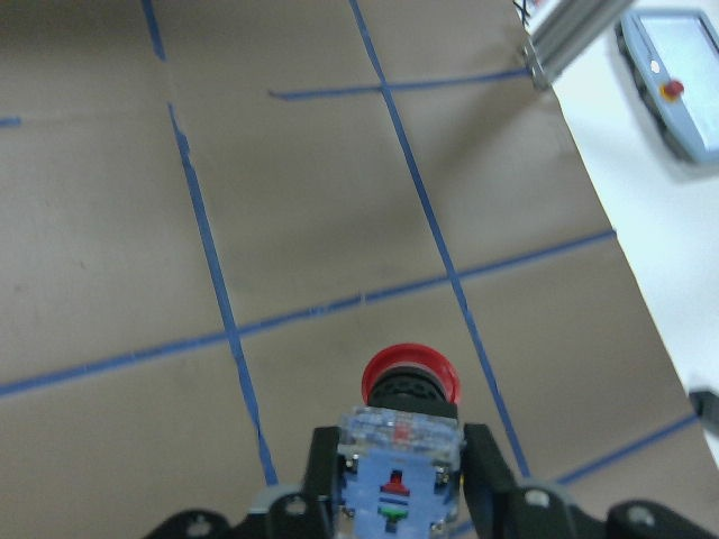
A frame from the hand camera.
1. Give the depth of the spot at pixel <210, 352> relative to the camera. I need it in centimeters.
approximately 45.9 cm
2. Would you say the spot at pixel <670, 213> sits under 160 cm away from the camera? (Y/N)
Y
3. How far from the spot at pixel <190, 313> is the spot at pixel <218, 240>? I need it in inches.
approximately 2.9 in
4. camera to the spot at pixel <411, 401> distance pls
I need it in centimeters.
approximately 17.9 cm
